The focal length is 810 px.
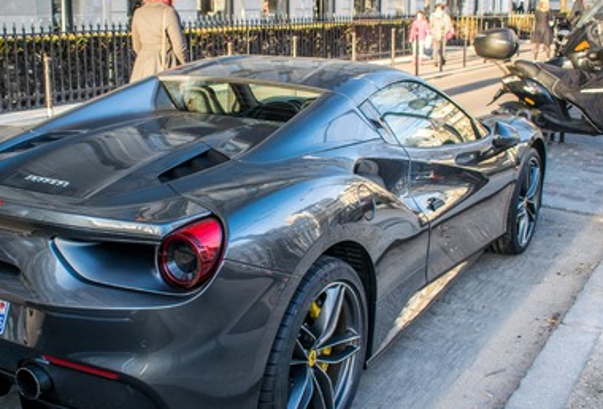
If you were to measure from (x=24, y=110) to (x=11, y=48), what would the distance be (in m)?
0.97

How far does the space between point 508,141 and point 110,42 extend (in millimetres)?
10044

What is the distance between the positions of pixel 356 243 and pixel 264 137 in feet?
1.93

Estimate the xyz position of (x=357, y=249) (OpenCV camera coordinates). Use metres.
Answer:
(0.23, 0.18, 3.34)

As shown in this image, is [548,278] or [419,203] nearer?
[419,203]

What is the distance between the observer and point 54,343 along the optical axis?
2.56m

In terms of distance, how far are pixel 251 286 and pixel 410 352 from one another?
1.72 m

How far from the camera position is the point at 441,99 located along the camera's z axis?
4799 mm

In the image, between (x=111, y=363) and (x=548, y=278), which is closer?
(x=111, y=363)

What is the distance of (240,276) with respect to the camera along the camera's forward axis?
264cm

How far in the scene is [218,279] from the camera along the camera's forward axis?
258cm

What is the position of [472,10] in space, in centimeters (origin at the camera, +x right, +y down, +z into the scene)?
(923, -1058, 4434)

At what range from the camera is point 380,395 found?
369 cm

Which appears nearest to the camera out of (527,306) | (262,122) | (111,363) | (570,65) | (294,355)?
(111,363)

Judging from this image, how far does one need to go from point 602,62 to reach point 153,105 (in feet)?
23.3

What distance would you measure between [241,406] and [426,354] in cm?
166

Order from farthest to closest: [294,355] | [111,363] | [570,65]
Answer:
[570,65]
[294,355]
[111,363]

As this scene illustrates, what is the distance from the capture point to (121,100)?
409 centimetres

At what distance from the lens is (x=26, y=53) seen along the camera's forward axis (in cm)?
1178

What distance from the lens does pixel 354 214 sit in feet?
10.7

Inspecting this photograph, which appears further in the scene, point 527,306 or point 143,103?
point 527,306

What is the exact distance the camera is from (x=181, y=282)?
2.54 m

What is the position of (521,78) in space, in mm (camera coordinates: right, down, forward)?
(2619, -1515, 9850)
